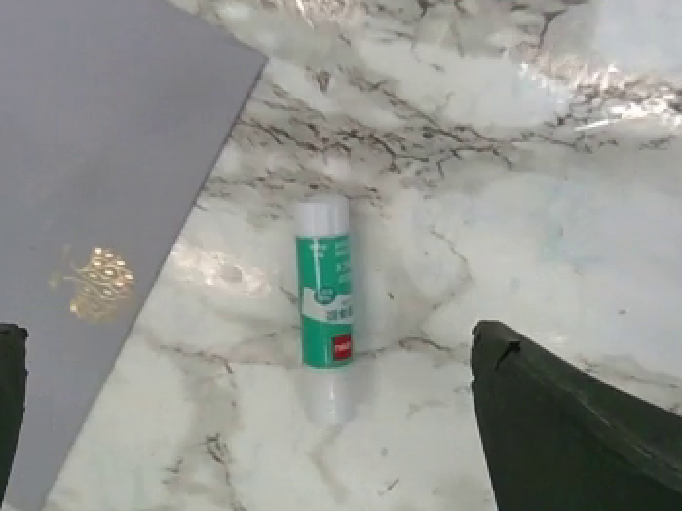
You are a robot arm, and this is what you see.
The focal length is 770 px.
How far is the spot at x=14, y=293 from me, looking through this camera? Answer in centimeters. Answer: The depth is 30.2 cm.
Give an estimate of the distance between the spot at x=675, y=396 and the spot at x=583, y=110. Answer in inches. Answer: Looks like 4.2 in.
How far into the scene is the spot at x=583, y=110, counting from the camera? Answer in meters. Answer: About 0.266 m from the camera.
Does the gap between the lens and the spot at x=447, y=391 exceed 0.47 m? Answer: nope
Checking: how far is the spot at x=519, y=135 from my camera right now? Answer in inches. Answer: Close to 10.6 in.
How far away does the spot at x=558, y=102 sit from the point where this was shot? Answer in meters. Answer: Somewhere near 0.266 m.
